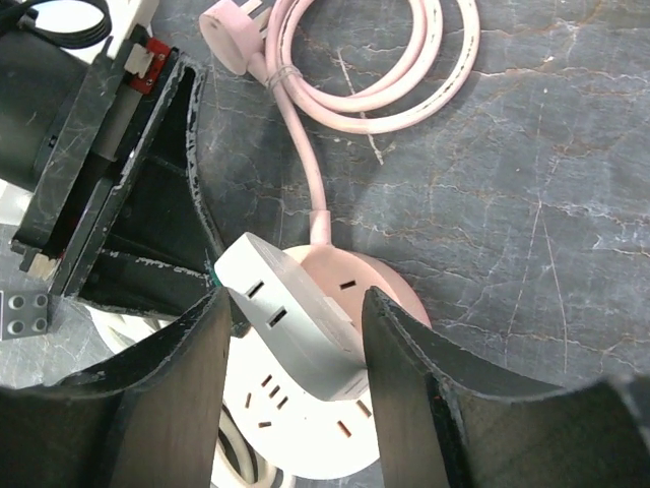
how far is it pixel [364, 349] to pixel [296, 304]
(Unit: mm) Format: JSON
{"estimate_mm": 28}
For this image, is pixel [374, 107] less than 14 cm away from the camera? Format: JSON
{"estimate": false}
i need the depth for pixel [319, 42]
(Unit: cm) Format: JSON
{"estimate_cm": 24}
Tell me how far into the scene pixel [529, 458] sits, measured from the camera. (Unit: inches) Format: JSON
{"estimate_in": 2}
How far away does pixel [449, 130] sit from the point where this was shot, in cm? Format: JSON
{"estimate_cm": 22}
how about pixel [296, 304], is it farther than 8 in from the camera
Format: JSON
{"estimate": false}
